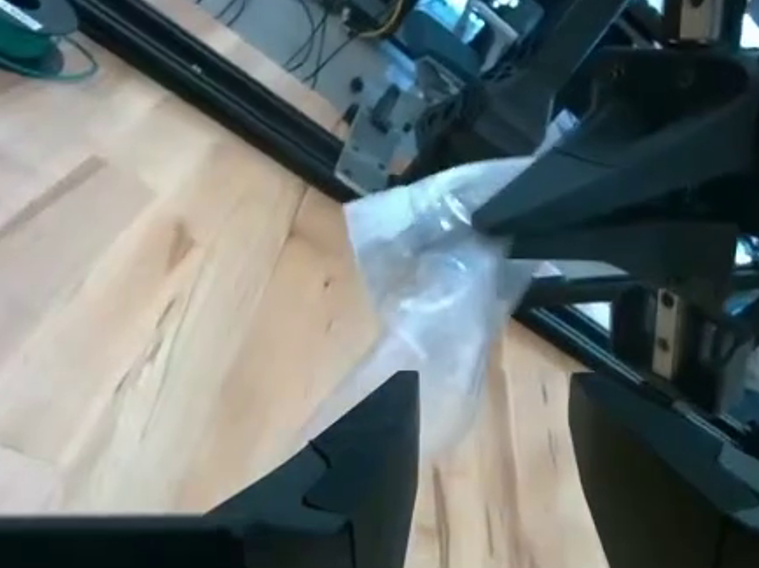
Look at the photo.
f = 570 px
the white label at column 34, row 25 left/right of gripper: Left.
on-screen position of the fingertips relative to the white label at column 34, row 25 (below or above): Below.
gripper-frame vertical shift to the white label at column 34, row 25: 3.8 in up.
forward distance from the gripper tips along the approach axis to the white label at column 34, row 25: 11.2 in.
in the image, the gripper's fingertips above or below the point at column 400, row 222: Below.
